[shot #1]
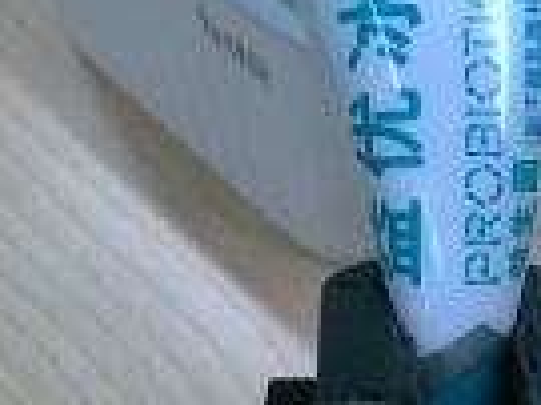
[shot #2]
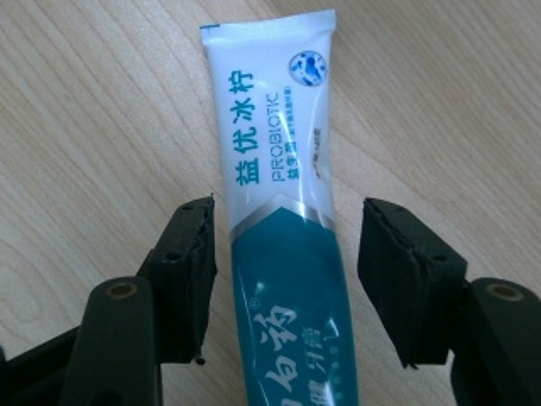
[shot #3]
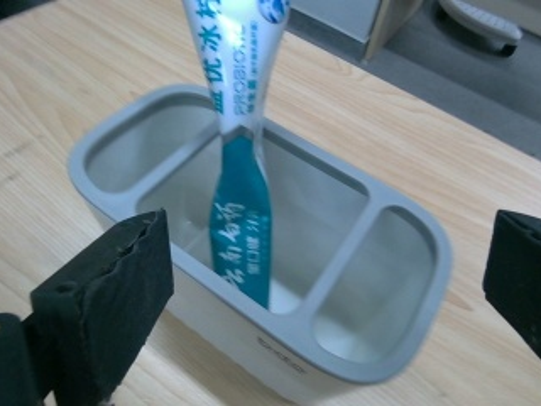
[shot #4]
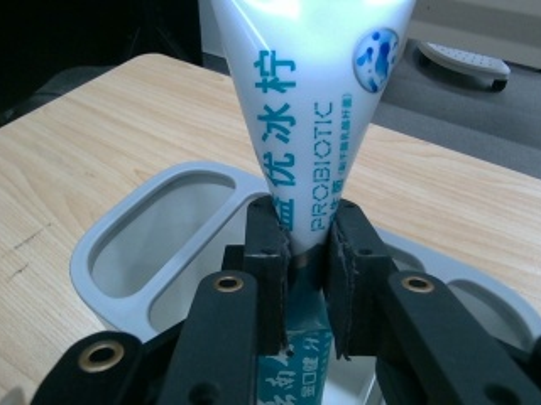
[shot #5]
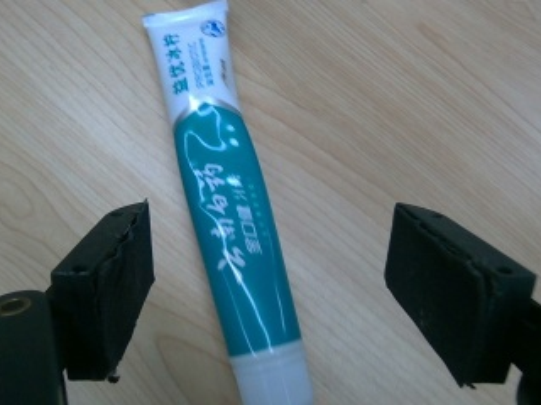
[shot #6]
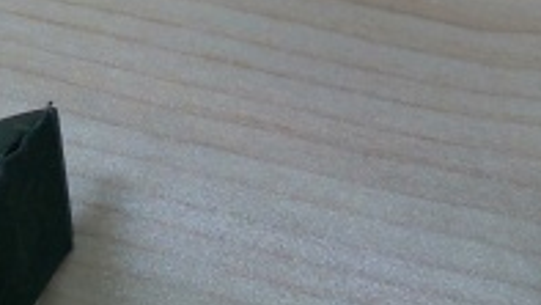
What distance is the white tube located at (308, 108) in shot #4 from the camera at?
7.0 centimeters
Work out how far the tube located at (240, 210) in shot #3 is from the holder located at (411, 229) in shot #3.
7.1 centimeters
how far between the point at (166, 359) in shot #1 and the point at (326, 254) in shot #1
5.7 centimeters
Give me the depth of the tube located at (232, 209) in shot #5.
15.2 centimeters
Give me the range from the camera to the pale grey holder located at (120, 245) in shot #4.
14.6 centimeters
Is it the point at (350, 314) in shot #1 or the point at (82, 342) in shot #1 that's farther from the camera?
The point at (82, 342) in shot #1
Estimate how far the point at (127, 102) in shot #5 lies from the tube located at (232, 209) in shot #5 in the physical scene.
8.4 centimeters
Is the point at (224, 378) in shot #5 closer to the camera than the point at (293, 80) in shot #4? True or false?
False
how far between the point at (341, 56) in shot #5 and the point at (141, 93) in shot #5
11.3 centimeters
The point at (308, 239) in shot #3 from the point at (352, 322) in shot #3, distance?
6.9 centimeters
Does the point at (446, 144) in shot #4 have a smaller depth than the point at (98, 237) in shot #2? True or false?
False
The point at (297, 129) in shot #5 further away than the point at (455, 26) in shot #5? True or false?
False
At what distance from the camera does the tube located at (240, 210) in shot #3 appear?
15.8 centimeters
